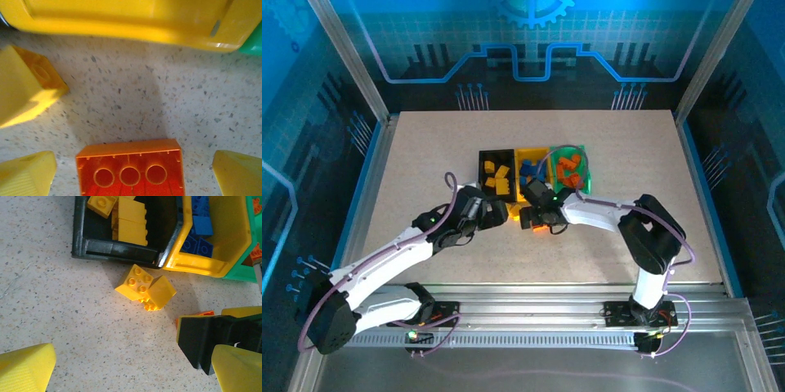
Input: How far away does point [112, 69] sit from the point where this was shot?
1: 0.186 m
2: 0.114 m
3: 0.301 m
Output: 2
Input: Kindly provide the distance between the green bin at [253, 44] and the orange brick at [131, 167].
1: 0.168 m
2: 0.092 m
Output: 2
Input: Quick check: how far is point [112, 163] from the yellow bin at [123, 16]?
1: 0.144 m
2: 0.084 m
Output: 2
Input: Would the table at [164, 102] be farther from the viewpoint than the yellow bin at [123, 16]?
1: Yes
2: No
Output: 1
